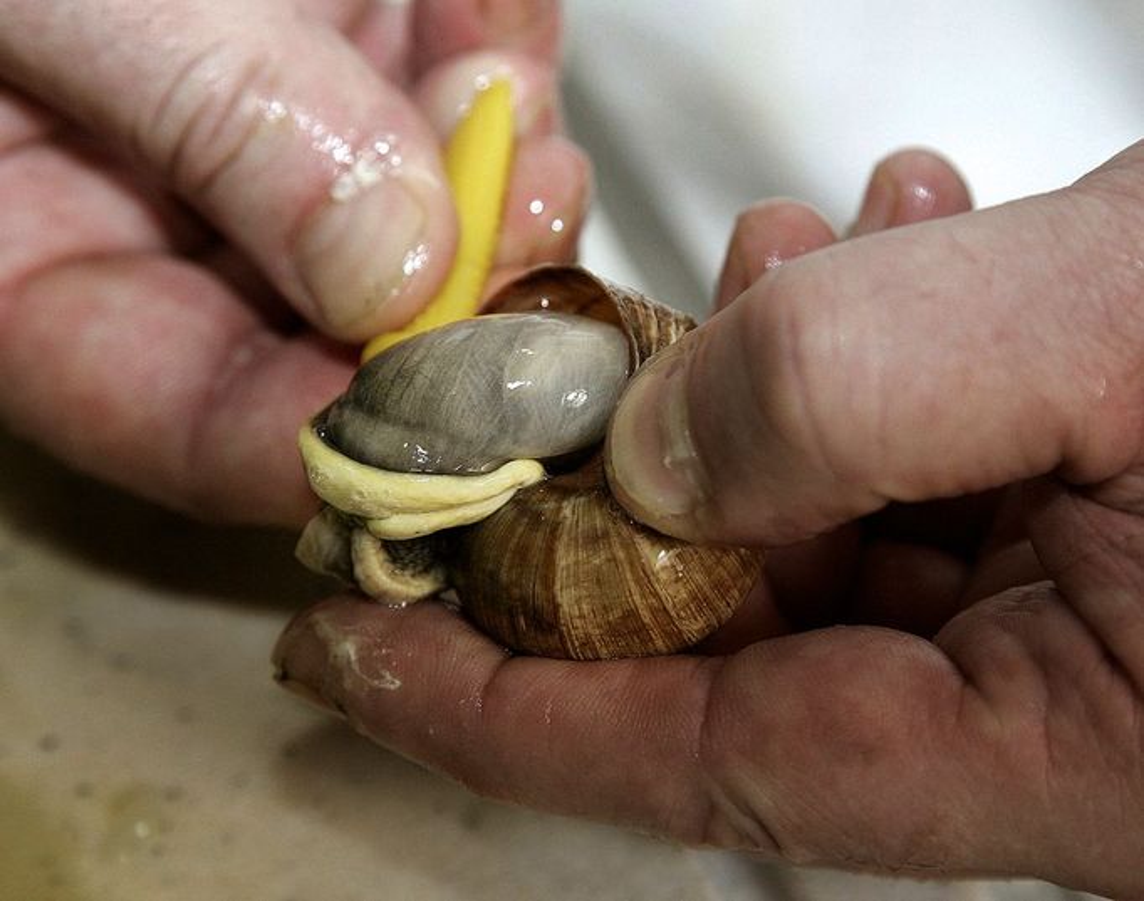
[INFO] the brown striped shell at [584, 529]_width: 37 mm
[INFO] camera-to-brown striped shell at [584, 529] distance: 186 mm
